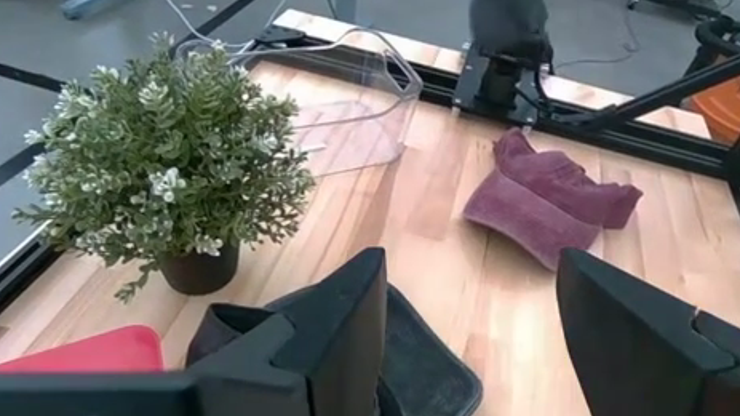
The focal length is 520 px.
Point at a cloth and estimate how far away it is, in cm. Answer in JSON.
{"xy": [539, 202], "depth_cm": 58.7}
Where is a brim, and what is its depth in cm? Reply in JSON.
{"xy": [507, 208], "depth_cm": 57.7}
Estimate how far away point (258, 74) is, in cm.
77.1
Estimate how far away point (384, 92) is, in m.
0.797
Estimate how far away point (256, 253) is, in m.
0.527
